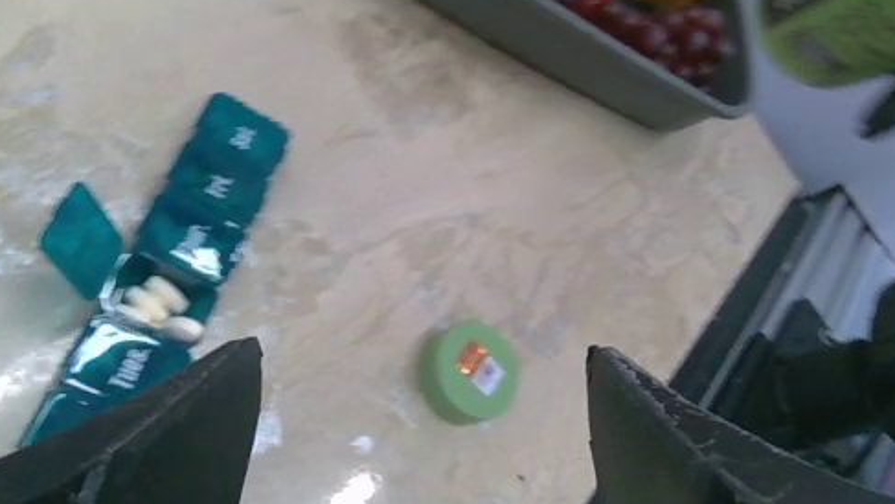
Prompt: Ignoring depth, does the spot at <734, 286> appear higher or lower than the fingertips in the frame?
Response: The spot at <734, 286> is higher in the frame.

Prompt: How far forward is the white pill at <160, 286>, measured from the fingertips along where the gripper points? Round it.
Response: 10 cm from the fingertips.

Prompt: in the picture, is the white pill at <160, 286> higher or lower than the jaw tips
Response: The white pill at <160, 286> is higher in the picture.

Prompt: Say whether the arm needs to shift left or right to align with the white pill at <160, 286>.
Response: Easy: left.

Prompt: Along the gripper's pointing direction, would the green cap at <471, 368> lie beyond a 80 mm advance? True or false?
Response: True.

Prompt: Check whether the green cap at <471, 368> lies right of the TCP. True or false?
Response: True.

